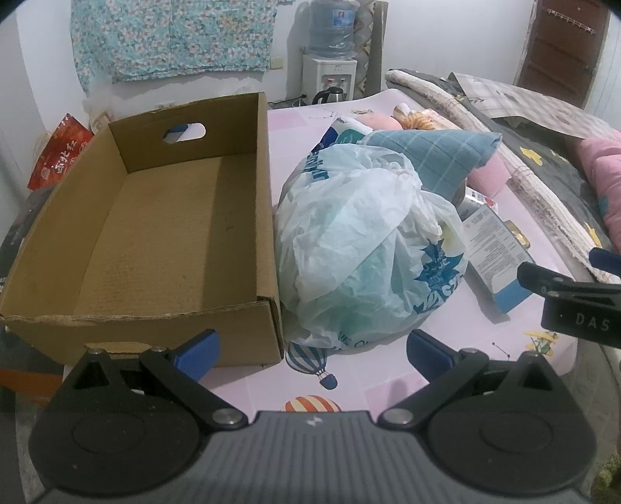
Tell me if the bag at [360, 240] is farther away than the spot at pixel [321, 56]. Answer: No
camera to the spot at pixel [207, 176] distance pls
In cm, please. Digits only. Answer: 42.1
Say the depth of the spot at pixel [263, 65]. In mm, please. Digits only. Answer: 1598
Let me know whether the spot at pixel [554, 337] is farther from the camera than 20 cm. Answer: Yes
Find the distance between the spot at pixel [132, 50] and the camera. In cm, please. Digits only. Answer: 116.2
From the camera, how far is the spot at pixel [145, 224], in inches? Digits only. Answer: 14.1
